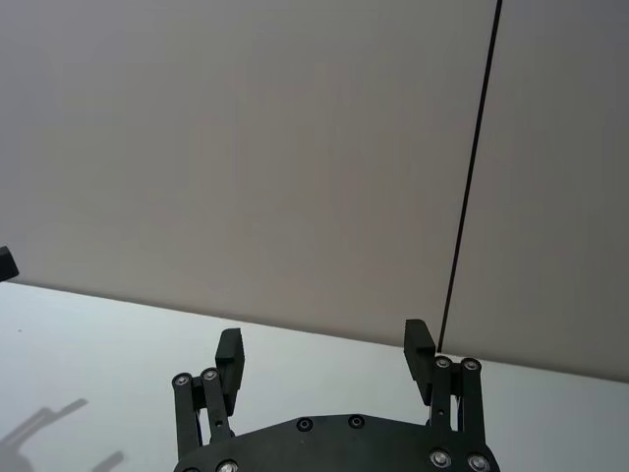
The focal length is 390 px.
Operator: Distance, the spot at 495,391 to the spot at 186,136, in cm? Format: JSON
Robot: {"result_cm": 46}
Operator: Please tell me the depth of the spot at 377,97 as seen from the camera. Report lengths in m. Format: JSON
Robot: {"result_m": 0.41}
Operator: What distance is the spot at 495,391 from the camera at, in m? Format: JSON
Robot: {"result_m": 0.41}
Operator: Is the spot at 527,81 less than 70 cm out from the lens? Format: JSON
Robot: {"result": true}
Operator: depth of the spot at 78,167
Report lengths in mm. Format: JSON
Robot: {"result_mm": 513}
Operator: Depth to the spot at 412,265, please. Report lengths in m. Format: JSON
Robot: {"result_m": 0.45}
